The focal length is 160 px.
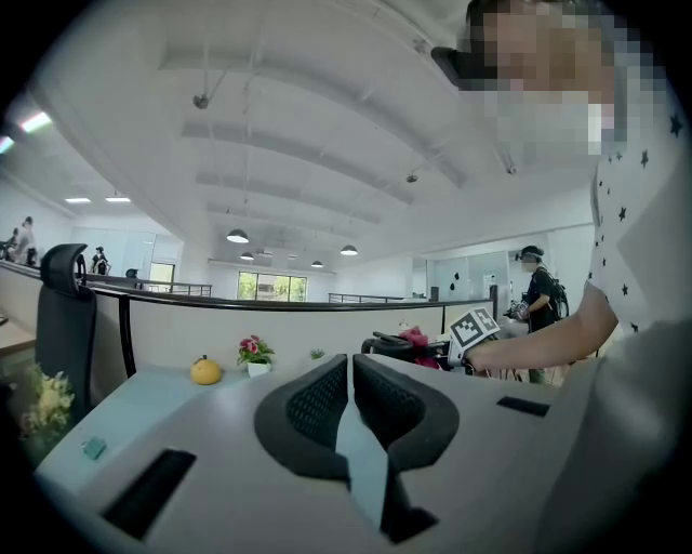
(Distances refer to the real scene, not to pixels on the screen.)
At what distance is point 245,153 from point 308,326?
3.648m

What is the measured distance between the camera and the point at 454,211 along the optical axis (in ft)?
10.643

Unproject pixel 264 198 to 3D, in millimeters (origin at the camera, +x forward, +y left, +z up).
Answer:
(3825, 2147, 1991)

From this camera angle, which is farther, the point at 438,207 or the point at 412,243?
the point at 412,243

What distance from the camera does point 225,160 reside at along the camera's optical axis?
2.506m

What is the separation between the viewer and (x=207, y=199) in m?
3.384

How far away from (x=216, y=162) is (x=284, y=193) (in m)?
1.763

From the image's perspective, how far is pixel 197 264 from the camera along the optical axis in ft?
13.741

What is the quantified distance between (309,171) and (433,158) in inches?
99.43

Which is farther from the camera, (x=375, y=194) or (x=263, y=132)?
(x=375, y=194)

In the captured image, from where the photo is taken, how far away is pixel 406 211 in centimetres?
443.9

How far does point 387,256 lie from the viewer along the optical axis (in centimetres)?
491.1

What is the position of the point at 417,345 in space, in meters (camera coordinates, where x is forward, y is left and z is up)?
(0.367, -0.178, -0.178)

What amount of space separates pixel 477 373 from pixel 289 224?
5.397 metres

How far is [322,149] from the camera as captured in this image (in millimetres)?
2680

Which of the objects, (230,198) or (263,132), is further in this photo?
(230,198)

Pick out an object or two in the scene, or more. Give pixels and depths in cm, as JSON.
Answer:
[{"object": "flower pot", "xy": [254, 357], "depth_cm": 45.3}, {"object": "small orange fruit", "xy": [205, 370], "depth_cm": 36.3}]

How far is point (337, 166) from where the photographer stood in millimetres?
3063
